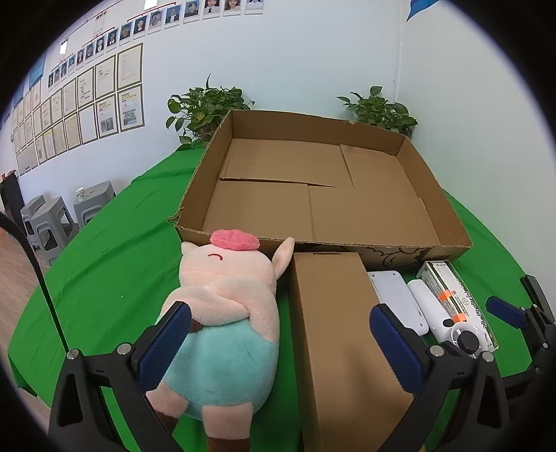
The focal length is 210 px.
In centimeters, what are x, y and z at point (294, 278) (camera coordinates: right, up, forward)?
(1.4, -3.7, 20.6)

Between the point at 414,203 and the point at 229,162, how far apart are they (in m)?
0.39

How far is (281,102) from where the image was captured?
1.03m

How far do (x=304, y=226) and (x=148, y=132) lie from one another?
1388mm

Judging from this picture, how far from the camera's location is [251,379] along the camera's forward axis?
10.7 cm

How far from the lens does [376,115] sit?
35.11 inches

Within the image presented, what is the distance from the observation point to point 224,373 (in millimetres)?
102

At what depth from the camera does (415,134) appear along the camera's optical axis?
904 millimetres

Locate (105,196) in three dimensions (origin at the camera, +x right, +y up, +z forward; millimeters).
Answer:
(-1123, 279, 1009)

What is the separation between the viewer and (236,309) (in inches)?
5.16

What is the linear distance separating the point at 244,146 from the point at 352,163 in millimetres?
237

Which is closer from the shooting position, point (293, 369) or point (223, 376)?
point (223, 376)

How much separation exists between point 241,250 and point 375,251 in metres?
0.15

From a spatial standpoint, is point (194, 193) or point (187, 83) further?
point (187, 83)

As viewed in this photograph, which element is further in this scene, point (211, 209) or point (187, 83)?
point (187, 83)

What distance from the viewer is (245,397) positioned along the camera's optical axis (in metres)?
0.10

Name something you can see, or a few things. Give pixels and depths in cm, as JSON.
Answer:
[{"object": "large open cardboard tray", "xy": [448, 215], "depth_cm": 32.3}, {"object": "long brown box", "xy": [341, 334], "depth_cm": 14.9}, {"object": "pink plush pig", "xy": [226, 313], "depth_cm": 12.7}]

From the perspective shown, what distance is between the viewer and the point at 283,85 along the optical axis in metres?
0.97
